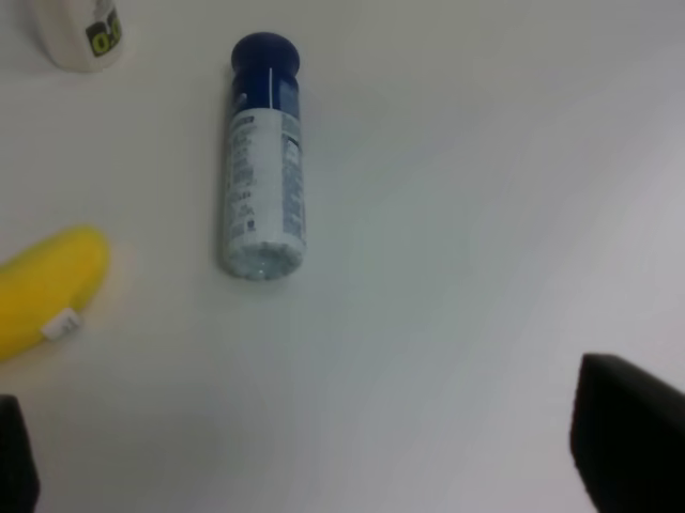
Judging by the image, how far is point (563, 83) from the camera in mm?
507

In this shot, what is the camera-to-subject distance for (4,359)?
369 mm

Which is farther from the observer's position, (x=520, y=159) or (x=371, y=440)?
(x=520, y=159)

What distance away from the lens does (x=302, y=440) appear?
35.9cm

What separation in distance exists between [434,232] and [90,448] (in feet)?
0.789

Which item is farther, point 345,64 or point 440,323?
point 345,64

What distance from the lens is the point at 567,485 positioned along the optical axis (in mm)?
356

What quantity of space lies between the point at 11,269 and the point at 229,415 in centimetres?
14.1

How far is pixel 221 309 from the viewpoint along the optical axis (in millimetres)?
394

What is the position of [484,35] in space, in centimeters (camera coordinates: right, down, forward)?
(10.7, -18.7, 52.6)

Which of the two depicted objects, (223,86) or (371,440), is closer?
(371,440)

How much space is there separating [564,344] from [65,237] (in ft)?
0.980

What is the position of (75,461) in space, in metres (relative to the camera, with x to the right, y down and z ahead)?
(-0.143, 0.100, 0.346)

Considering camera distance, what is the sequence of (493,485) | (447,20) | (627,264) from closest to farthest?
(493,485), (627,264), (447,20)

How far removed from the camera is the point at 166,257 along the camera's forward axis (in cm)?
40.8

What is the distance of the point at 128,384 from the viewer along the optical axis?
367 millimetres

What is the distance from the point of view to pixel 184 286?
0.399m

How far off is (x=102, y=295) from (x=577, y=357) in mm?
285

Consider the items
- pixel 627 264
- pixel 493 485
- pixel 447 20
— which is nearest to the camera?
pixel 493 485

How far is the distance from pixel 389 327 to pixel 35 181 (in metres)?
0.247

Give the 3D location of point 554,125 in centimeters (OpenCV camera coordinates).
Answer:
(15.1, -10.6, 48.5)

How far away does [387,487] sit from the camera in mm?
349

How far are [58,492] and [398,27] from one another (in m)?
0.404
